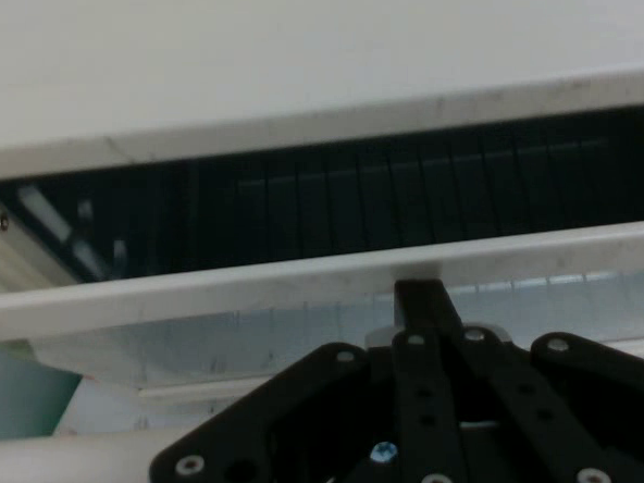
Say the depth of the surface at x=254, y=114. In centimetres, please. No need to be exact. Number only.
17

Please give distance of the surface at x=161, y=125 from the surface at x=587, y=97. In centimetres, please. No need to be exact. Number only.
11

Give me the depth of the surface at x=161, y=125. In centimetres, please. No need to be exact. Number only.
17

